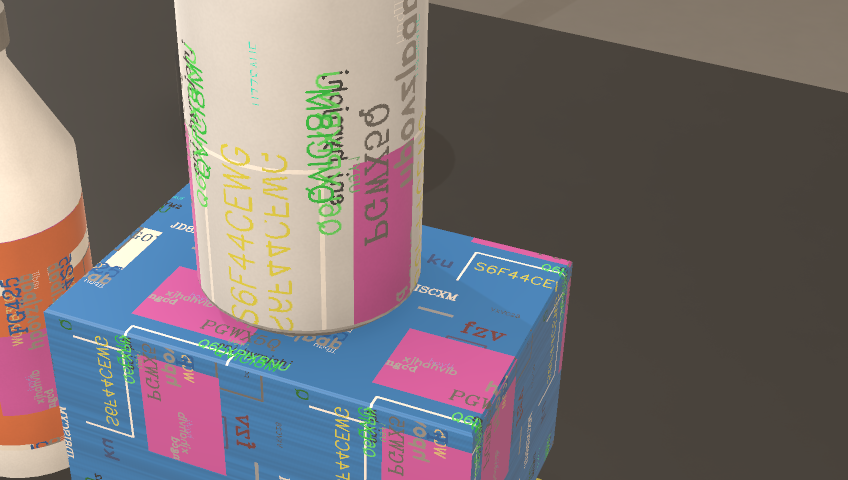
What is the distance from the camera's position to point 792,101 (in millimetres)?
836

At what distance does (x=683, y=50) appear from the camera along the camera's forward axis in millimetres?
2390

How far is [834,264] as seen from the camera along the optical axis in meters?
0.678

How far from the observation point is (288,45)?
1.016 ft

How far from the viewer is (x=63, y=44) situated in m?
0.880

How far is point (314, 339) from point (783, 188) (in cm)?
45.3

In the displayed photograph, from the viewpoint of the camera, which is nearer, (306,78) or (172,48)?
(306,78)

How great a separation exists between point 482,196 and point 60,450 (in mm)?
290

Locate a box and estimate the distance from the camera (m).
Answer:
(309, 395), 0.346 m

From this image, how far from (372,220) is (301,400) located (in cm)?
5.2

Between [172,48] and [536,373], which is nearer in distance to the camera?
[536,373]

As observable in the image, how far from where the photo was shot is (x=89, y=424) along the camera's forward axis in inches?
15.30

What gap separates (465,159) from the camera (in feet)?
2.499

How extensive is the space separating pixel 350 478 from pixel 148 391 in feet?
0.211

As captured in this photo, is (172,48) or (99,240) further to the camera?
(172,48)

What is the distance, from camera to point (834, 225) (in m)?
0.711

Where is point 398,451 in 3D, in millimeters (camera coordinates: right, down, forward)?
(-7, 56, 343)

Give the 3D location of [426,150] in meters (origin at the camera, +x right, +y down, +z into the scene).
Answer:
(0.001, -0.053, 0.769)
